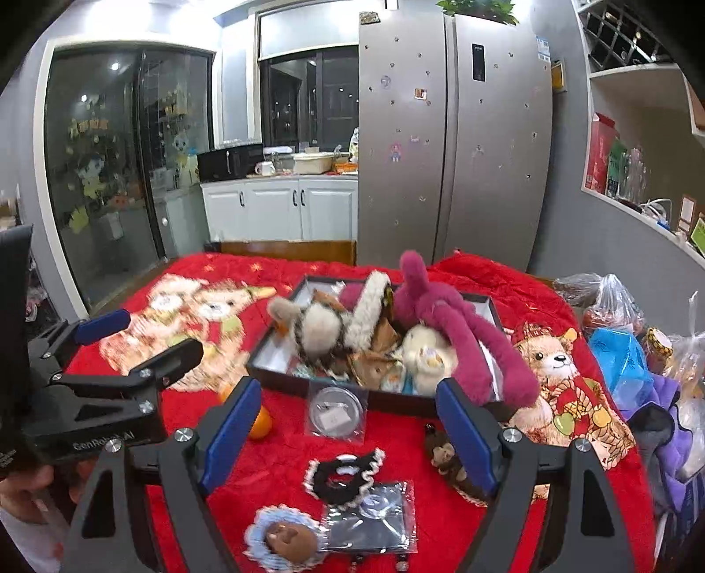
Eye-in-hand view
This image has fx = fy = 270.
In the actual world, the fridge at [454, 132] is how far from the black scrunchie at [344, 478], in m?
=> 1.253
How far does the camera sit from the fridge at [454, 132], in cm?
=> 93.8
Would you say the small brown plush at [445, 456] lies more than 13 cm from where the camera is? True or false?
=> True
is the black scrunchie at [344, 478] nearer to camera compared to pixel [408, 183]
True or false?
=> True
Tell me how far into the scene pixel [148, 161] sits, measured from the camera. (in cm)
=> 130.9
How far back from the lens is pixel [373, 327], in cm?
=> 32.7
